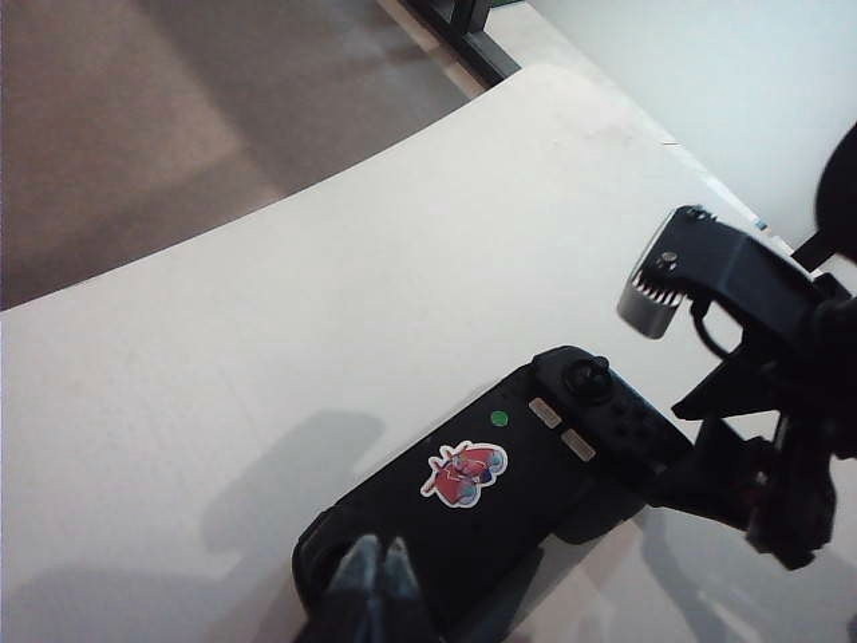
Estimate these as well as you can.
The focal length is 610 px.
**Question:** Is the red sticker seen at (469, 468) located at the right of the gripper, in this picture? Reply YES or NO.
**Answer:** YES

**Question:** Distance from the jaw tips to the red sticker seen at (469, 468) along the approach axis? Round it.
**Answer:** 18 centimetres from the fingertips.

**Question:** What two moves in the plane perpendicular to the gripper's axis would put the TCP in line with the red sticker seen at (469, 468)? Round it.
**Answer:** Move 2 centimetres right and 14 centimetres down.

